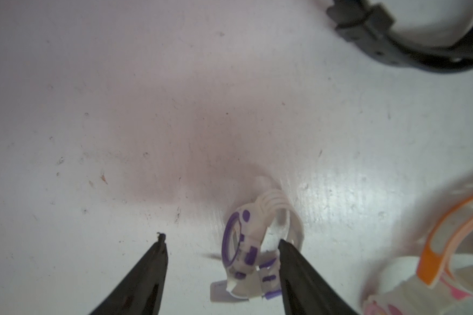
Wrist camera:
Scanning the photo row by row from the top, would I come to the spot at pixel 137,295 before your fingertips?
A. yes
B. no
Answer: B. no
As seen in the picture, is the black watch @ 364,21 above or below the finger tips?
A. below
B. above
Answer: B. above
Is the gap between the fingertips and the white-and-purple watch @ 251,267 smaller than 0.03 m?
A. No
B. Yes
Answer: B. Yes
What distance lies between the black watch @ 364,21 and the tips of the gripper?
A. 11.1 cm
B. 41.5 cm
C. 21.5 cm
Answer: A. 11.1 cm
